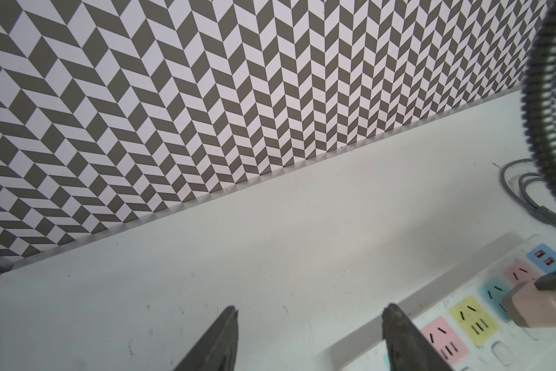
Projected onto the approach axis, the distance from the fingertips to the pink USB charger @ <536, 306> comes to 7.0 cm.
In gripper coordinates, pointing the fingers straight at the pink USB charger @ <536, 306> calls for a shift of 20.7 cm right and 9.2 cm down.
